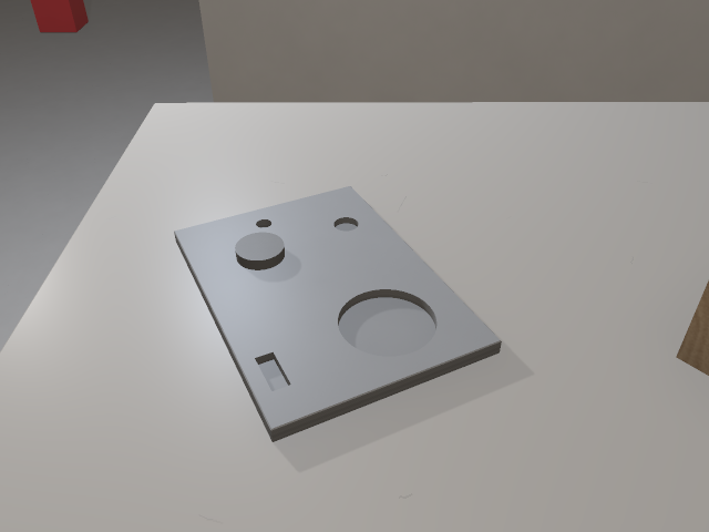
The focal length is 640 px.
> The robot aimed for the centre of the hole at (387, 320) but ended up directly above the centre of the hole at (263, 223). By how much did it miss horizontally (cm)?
11 cm
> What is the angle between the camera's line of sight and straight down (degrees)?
53°
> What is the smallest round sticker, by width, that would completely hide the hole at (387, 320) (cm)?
5 cm
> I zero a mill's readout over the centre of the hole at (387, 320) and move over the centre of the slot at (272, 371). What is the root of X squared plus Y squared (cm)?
6 cm
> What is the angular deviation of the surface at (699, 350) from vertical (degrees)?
0°
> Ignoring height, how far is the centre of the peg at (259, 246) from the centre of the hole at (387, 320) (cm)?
9 cm
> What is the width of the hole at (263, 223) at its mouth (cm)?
1 cm
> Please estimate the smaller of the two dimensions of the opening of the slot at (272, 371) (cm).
1 cm
